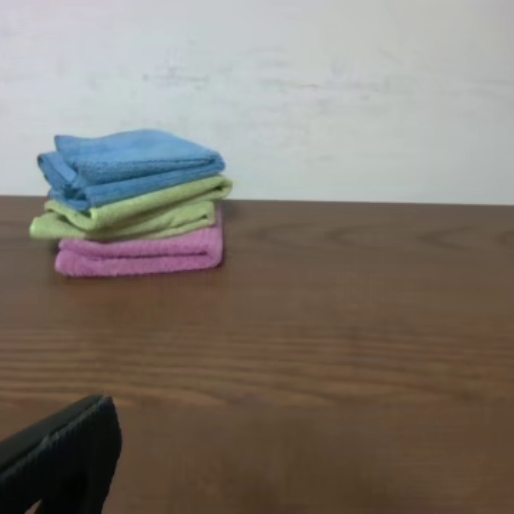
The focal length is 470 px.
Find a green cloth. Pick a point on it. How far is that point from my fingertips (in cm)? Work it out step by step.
Where the fingertips would meet: pixel (323, 422), depth ≈ 9.5 cm
Green cloth: pixel (170, 212), depth ≈ 47.1 cm
Ahead = object depth − fingertip depth = 47.1 − 9.5 = 37.6 cm
Right of the fingertips ≈ -15.9 cm
Down from the fingertips ≈ -8.0 cm
Straight-line distance = √(ahead² + right² + down²) = √(37.6² + (-15.9)² + (-8.0)²) = 41.6 cm
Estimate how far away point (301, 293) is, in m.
0.440
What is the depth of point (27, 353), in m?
0.352
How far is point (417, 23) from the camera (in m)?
0.576
